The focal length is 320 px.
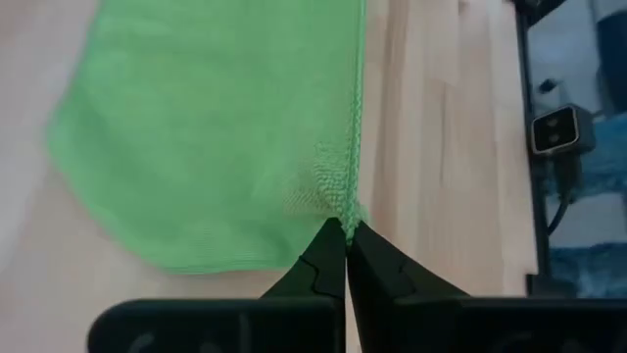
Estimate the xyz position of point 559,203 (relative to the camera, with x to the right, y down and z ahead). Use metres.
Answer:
(0.251, 0.024, 0.323)

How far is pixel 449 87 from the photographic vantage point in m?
0.34

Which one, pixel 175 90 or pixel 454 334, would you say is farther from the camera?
pixel 175 90

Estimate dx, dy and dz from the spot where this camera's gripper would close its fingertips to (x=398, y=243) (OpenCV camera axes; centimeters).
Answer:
(6.0, 3.5, 16.0)

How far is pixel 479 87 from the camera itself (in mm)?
354

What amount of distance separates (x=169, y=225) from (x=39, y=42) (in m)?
0.16

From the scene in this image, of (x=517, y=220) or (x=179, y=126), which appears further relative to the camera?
(x=517, y=220)

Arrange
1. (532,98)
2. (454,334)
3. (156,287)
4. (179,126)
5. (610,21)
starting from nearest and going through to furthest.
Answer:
(454,334), (156,287), (179,126), (532,98), (610,21)

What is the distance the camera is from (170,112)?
237mm

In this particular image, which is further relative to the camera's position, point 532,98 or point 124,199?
point 532,98

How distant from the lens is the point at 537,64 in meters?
0.40

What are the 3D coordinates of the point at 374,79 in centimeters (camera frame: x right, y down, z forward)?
(5.7, -9.8, 31.0)

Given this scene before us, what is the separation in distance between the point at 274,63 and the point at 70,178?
173 millimetres

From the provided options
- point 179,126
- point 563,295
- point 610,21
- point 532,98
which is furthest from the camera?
point 610,21

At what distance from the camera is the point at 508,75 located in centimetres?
37.5

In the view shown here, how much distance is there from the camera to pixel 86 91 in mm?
224

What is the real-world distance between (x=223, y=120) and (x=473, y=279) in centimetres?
25.5

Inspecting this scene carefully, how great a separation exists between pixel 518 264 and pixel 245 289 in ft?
0.84

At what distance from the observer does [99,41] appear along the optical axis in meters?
0.23

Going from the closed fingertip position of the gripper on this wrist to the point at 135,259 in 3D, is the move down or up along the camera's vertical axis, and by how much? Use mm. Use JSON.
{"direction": "down", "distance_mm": 33}

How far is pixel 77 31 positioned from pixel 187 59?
0.08m

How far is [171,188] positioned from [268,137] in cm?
8.1

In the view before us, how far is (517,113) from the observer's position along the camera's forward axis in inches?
14.23

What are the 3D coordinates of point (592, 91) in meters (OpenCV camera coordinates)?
(1.131, -0.361, 1.285)

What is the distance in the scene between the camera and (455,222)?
0.961ft

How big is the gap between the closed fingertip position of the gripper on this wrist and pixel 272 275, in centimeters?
13.7

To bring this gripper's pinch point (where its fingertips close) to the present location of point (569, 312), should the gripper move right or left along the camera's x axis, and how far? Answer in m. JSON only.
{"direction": "right", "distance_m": 0.018}
